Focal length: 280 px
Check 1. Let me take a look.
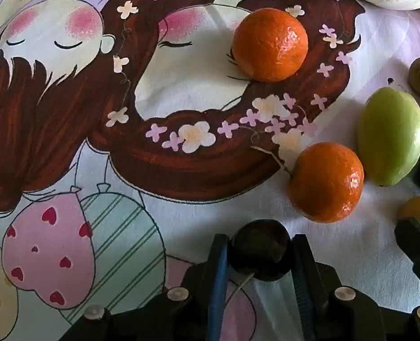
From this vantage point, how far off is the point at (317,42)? I'd say 0.152m.
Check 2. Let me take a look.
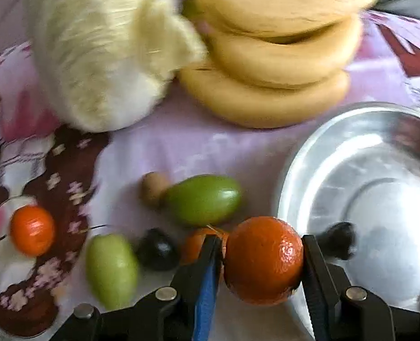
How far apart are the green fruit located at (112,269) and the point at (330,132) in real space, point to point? roughly 0.189m
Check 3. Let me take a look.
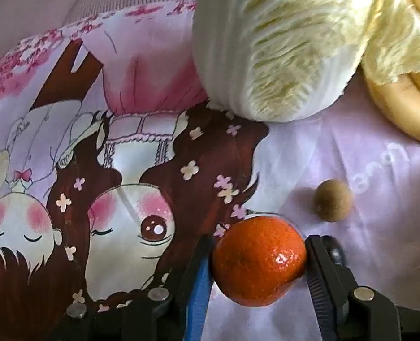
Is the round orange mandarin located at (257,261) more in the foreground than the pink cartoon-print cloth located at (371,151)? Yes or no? Yes.
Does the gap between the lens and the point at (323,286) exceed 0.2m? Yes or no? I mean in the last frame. No.
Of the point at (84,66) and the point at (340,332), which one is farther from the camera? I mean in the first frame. The point at (84,66) sits farther back.
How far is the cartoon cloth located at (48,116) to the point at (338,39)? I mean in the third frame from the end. Roughly 0.186m.
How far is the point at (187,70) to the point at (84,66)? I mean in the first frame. roughly 0.064m
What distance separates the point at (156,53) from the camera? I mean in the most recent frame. Around 0.261m.
